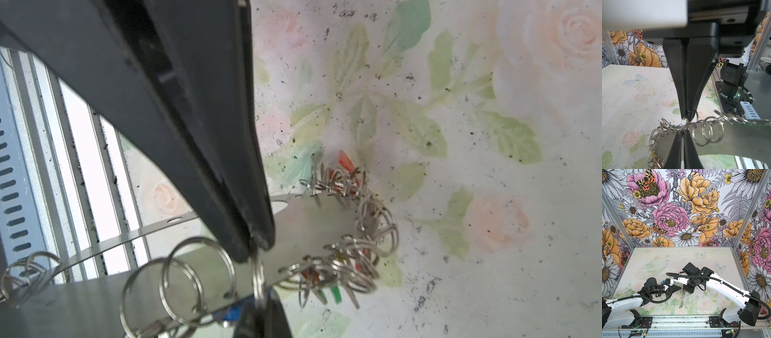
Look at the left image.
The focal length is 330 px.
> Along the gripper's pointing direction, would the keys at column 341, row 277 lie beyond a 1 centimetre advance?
Yes.
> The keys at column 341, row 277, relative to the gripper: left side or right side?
Right.
